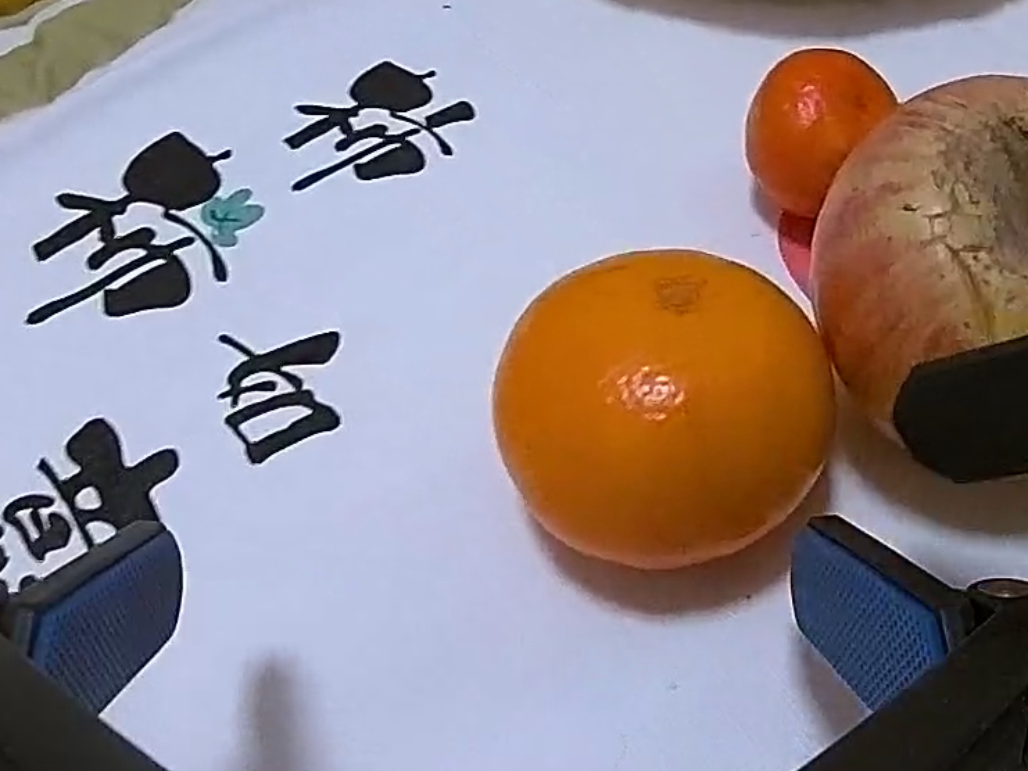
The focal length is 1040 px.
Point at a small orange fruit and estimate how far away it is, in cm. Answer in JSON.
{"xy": [666, 384], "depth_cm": 15.6}
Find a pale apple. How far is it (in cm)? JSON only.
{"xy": [998, 208], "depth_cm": 14.6}
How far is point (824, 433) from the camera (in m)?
0.16
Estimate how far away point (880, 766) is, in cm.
6.8
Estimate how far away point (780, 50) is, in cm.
27.2
